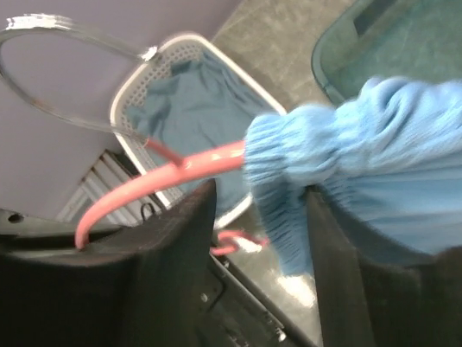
Relative to my fingers, the fabric @ (x=434, y=164) is on my right.
